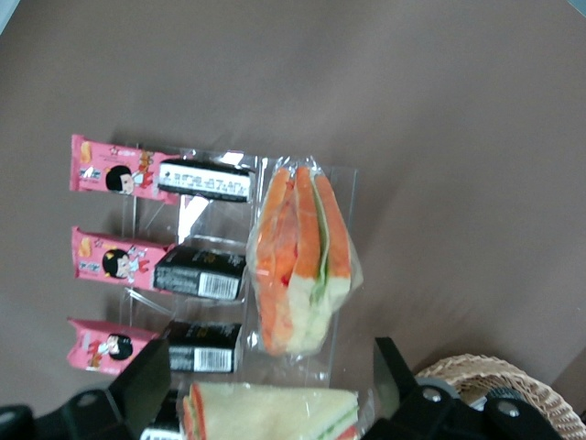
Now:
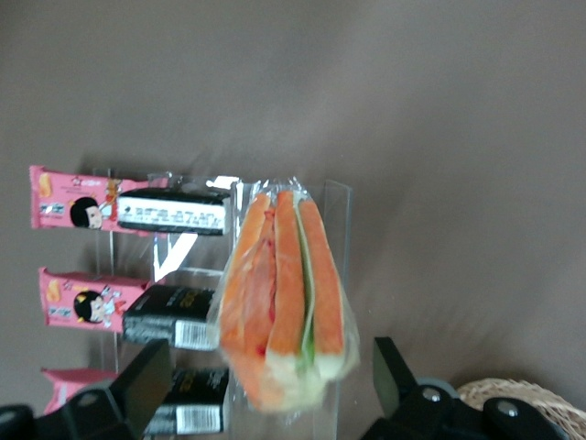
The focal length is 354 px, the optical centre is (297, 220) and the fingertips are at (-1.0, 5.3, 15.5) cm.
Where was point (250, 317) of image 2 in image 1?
[280, 252]
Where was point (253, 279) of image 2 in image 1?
[280, 227]
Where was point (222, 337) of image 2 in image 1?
[259, 264]
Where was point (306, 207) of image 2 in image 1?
[320, 180]
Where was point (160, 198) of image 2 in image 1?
[196, 166]
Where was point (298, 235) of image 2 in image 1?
[314, 199]
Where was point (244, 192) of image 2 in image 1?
[267, 167]
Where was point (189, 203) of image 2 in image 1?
[221, 173]
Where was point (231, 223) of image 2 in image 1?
[254, 192]
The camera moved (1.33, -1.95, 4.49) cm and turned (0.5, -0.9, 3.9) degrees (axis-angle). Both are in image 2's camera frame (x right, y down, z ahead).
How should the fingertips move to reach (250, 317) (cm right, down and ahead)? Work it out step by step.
Match in image 1: (280, 252)
Lens distortion: small
Without the rotation = (280, 252) rotated by (-0.5, 0.9, -3.9) degrees = (288, 256)
Parallax in y = 256 - 317 = -61 px
Pixels from centre = 256 - 220 = 36 px
Depth = (focal length × move down - pixels from centre × move ahead) / parallax = (354 × (-1.95) - 36 × 4.49) / (-61) = (-690.3 - 161.64) / (-61) = -851.94 / (-61) = 14.0 cm
Right of the camera = (x - centre x) × depth / focal length = (250 - 297) × 14.0 / 354 = -1.9 cm
Down from the camera = (y - centre y) × depth / focal length = (317 - 220) × 14.0 / 354 = 3.8 cm
Offset = (right, down, depth) - fingertips = (-1.9, 3.8, 14.0) - (-1.0, 5.3, 15.5) = (-0.9, -1.5, -1.5) cm
Would closing now pinch that exact spot? maybe
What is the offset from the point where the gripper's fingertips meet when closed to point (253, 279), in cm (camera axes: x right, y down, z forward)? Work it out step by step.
Match in image 1: (280, 227)
Lens distortion: small
Without the rotation = (280, 227) rotated by (-0.5, 0.9, -3.9) degrees = (286, 231)
Parallax in y = 231 - 279 = -48 px
Pixels from centre = 231 - 220 = 11 px
Depth = (focal length × move down - pixels from centre × move ahead) / parallax = (354 × (-1.95) - 11 × 4.49) / (-48) = (-690.3 - 49.39) / (-48) = -739.69 / (-48) = 15.4 cm
Right of the camera = (x - centre x) × depth / focal length = (253 - 297) × 15.4 / 354 = -1.9 cm
Down from the camera = (y - centre y) × depth / focal length = (279 - 220) × 15.4 / 354 = 2.6 cm
Offset = (right, down, depth) - fingertips = (-1.9, 2.6, 15.4) - (-1.0, 5.3, 15.5) = (-0.9, -2.7, -0.1) cm
Would closing now pinch that exact spot? no
